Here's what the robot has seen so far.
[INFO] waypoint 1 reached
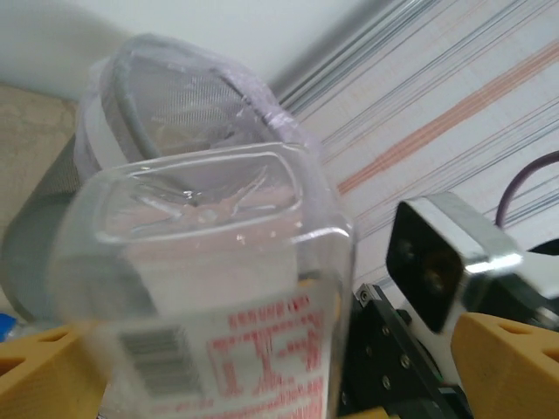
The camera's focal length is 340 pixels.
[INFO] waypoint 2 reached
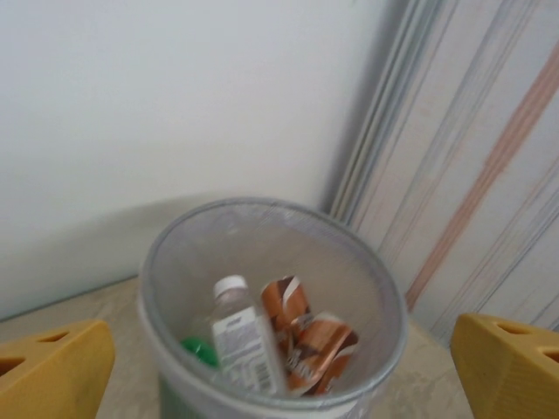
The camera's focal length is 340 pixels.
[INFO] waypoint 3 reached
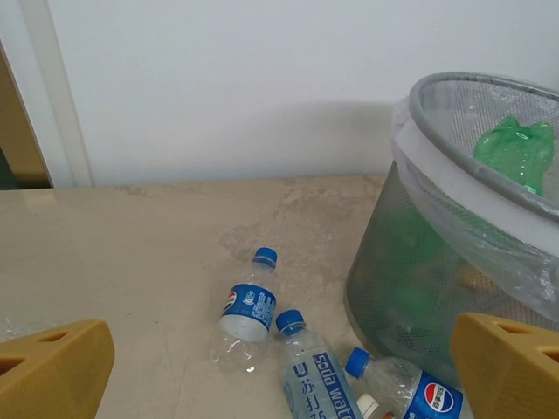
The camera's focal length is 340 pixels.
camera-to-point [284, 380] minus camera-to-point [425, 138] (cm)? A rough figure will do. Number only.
9
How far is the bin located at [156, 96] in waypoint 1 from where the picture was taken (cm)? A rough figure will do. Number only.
39
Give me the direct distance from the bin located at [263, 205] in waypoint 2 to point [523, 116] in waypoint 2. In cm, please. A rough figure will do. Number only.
46
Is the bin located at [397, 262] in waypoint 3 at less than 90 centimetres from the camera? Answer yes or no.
yes
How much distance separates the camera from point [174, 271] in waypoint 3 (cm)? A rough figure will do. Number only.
46
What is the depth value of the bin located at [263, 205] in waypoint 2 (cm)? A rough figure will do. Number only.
44
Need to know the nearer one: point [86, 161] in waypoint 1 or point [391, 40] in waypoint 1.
point [86, 161] in waypoint 1
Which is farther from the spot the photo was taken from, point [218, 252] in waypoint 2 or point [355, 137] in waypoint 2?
point [355, 137] in waypoint 2
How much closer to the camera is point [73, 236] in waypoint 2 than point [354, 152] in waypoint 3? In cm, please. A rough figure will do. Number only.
13
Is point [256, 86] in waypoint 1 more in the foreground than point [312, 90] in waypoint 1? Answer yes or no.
yes
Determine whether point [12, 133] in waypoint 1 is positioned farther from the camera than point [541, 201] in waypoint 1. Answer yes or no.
no
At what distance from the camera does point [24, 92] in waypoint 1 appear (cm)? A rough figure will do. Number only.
53
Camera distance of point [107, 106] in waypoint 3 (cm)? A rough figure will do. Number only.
51
